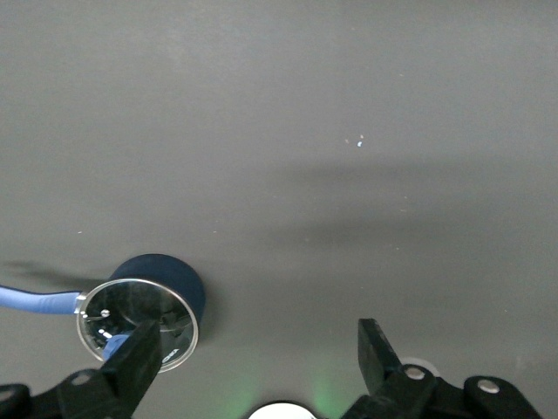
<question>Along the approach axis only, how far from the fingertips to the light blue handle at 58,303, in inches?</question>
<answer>12.1</answer>
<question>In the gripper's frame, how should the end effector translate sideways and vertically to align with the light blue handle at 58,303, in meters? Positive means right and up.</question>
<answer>(-0.309, -0.094)</answer>
